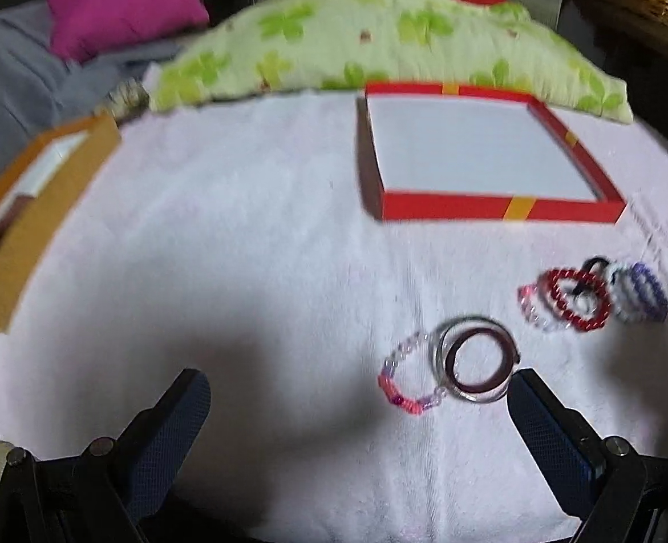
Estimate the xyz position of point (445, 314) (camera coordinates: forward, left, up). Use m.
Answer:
(0.238, -0.079, -0.030)

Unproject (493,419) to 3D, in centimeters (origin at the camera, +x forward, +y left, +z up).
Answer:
(19.1, -10.0, -9.4)

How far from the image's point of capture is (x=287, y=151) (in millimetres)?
379

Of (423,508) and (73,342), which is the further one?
(73,342)

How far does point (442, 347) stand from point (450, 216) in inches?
4.83

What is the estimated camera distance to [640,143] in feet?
1.395

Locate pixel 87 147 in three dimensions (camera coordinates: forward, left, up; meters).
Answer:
(0.387, 0.356, 0.176)

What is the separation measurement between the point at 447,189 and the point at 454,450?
23.1cm

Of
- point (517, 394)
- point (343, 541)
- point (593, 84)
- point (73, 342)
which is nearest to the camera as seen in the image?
point (517, 394)

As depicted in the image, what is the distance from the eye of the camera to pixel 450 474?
0.176 meters

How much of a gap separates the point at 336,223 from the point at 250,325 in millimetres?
116

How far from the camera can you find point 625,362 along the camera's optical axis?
19.5cm

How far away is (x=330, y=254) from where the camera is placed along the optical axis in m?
0.278

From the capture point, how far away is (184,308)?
25.4 cm

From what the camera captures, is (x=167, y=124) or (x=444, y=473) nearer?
(x=444, y=473)

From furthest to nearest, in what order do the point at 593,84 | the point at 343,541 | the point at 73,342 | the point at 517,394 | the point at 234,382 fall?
1. the point at 593,84
2. the point at 73,342
3. the point at 234,382
4. the point at 343,541
5. the point at 517,394

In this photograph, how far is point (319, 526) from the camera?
0.539ft

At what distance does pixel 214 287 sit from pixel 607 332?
0.316 meters

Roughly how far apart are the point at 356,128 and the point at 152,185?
256mm

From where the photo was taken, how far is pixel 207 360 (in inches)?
8.94

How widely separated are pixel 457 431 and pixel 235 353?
15.4 cm

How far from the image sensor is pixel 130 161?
41.6cm

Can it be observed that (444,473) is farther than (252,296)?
No
